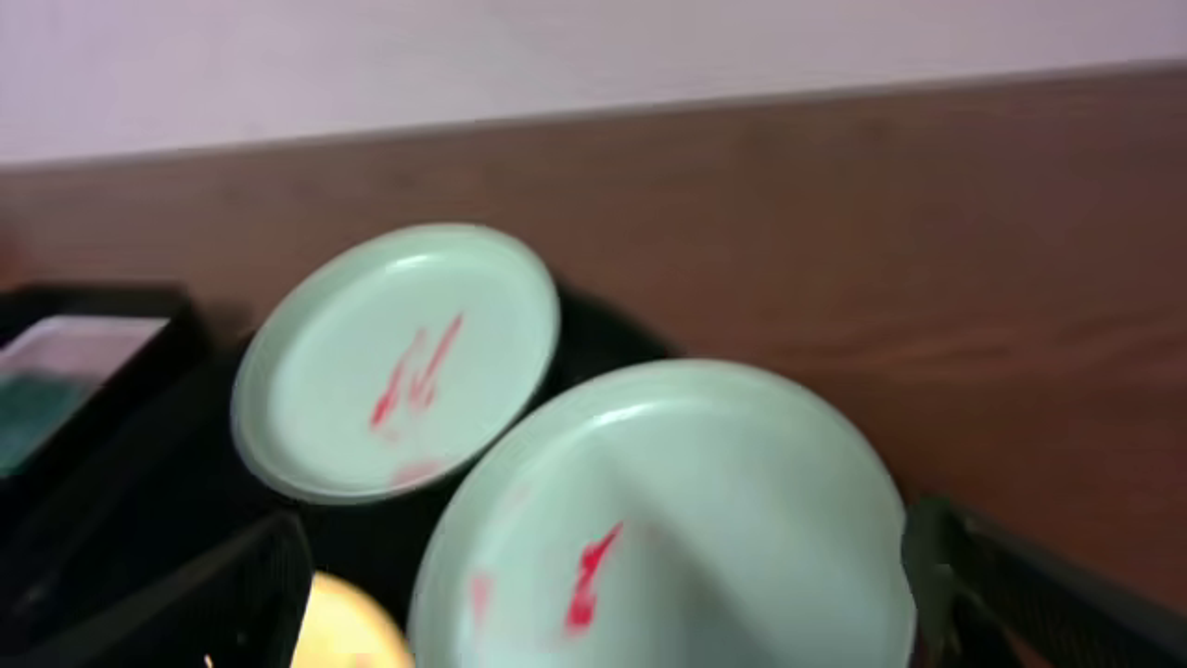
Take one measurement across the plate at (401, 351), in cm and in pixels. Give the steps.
Physical size ~ 18.7 cm
Edges: (248, 467), (540, 263)
Size in the image = sqrt((540 - 248)**2 + (467 - 263)**2) = 356 px
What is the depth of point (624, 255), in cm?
42.0
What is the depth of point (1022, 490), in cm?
25.4
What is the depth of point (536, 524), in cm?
26.7
